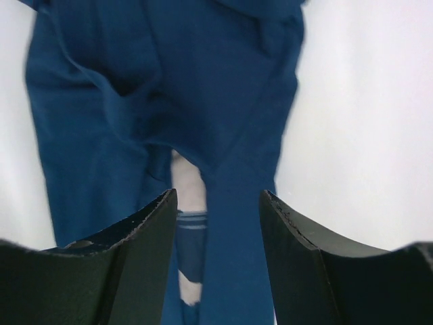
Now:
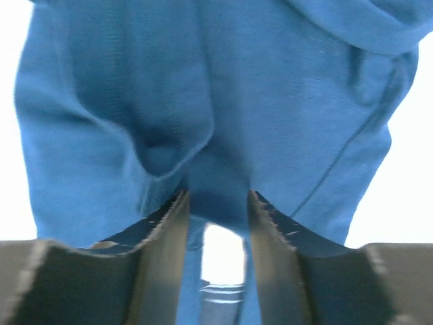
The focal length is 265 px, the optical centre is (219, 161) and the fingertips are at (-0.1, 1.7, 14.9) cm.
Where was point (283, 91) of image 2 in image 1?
[209, 52]
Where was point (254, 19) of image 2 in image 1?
[181, 6]
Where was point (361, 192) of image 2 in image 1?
[281, 123]
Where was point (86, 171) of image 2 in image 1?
[80, 123]
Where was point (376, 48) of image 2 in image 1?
[268, 16]
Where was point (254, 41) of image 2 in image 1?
[183, 19]
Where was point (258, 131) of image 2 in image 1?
[196, 82]
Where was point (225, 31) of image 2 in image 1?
[163, 13]
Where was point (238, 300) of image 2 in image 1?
[204, 226]
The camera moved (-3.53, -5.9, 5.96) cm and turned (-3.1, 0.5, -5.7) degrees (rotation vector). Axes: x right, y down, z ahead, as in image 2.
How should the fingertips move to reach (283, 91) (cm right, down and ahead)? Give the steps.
Same point in image 1: (209, 52)
Lens distortion: small
Corrected for the turn = (209, 52) rotated by (3.1, -0.5, 5.7) degrees = (218, 34)
Shift in x = 218 - 283 = -65 px
Pixels from centre = 218 - 219 = -1 px
Depth = (focal length · move right - pixels from centre · move ahead) / shift = (265 · (-3.53) - (-1) · 5.96) / (-65) = (-935.45 - (-5.96)) / (-65) = -929.49 / (-65) = 14.3 cm
Right of the camera = (x - centre x) · depth / focal length = (283 - 219) · 14.3 / 265 = 3.5 cm
Down from the camera = (y - centre y) · depth / focal length = (91 - 161) · 14.3 / 265 = -3.8 cm
From the fingertips = (right, down, depth) - fingertips = (3.5, -3.8, 14.3) - (-0.1, 1.7, 14.9) = (3.6, -5.5, -0.6) cm
Would the fingertips close on that exact spot? no
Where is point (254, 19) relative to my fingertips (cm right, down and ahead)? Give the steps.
Same point in image 1: (181, 6)
Lens distortion: small
Corrected for the turn = (181, 6) rotated by (3.1, -0.5, 5.7) degrees = (194, -17)
Shift in x = 194 - 254 = -60 px
Pixels from centre = 194 - 219 = -25 px
Depth = (focal length · move right - pixels from centre · move ahead) / shift = (265 · (-3.53) - (-25) · 5.96) / (-60) = (-935.45 - (-149)) / (-60) = -786.45 / (-60) = 13.1 cm
Right of the camera = (x - centre x) · depth / focal length = (254 - 219) · 13.1 / 265 = 1.7 cm
Down from the camera = (y - centre y) · depth / focal length = (19 - 161) · 13.1 / 265 = -7.0 cm
From the fingertips = (right, down, depth) - fingertips = (1.7, -7.0, 13.1) - (-0.1, 1.7, 14.9) = (1.8, -8.7, -1.8) cm
Would the fingertips close on that exact spot? no
